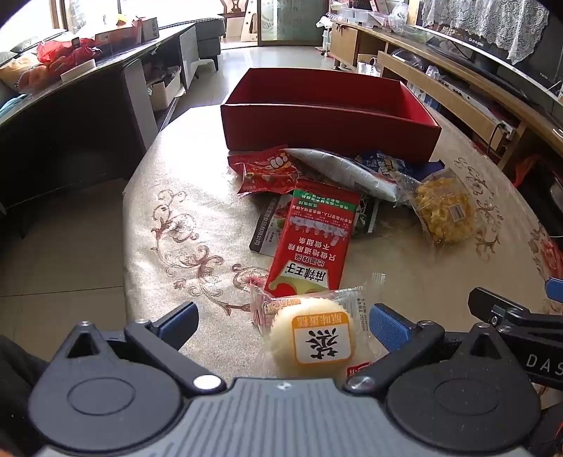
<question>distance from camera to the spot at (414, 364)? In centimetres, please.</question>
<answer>6.9</answer>
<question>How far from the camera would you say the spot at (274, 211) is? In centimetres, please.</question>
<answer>24.9</answer>
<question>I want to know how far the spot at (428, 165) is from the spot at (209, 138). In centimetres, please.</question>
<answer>31.3</answer>
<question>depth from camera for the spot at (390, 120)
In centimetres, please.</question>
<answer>27.2</answer>
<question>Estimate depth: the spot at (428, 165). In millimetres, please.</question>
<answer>310</answer>
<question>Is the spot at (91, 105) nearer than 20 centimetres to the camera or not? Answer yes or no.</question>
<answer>No</answer>
